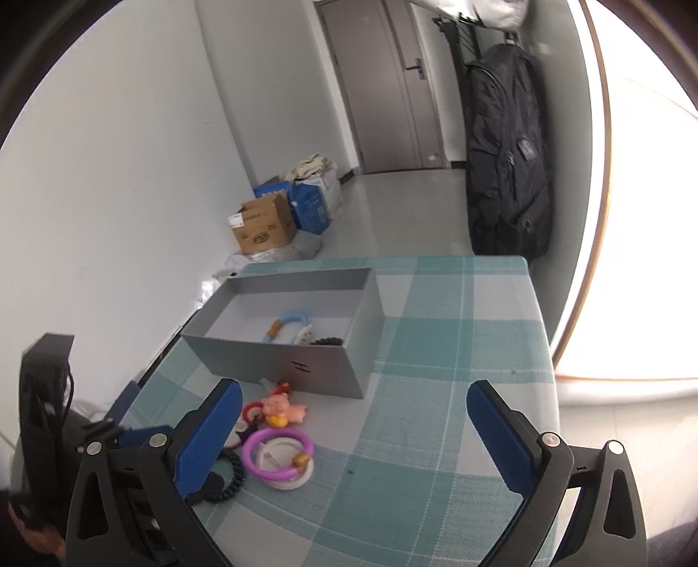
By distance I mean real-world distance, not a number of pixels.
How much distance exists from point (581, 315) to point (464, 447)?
0.35m

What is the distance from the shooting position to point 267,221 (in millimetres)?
1148

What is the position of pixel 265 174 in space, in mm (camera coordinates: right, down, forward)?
(-550, -786, 1440)

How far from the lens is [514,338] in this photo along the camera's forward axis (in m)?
0.21

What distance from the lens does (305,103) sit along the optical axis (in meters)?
1.65

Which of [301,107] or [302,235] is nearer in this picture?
[302,235]

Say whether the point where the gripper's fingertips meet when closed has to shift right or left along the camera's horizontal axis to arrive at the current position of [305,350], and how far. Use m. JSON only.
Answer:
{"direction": "left", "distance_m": 0.036}

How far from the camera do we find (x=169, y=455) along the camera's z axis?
54 mm

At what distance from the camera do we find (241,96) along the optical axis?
110.6 cm

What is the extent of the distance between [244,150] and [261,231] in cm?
56.2

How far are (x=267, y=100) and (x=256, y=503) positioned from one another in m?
1.92

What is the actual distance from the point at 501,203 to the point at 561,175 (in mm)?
128

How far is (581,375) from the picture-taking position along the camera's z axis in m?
0.41

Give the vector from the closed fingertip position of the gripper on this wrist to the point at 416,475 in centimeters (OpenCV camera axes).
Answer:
(3.9, 7.8, 2.0)

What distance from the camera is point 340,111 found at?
6.813ft

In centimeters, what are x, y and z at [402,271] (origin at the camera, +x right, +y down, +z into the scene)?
(5.9, -4.0, 33.7)

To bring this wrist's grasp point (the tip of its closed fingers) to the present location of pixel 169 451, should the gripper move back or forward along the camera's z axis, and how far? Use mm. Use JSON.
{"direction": "back", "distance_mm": 74}

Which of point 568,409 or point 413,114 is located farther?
point 413,114

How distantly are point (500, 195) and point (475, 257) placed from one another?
0.18 m

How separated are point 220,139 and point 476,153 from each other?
125.4 centimetres

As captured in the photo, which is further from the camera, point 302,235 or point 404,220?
point 404,220

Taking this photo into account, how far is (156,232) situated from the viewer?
0.85 meters

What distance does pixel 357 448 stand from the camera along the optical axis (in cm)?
17.5

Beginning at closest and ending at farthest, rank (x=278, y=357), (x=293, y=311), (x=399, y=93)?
(x=278, y=357)
(x=293, y=311)
(x=399, y=93)

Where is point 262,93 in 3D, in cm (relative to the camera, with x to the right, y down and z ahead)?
(-58.8, -132.5, 124.5)

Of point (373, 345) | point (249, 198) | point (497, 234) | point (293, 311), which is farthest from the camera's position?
point (249, 198)

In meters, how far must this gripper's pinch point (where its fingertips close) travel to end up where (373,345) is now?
0.10
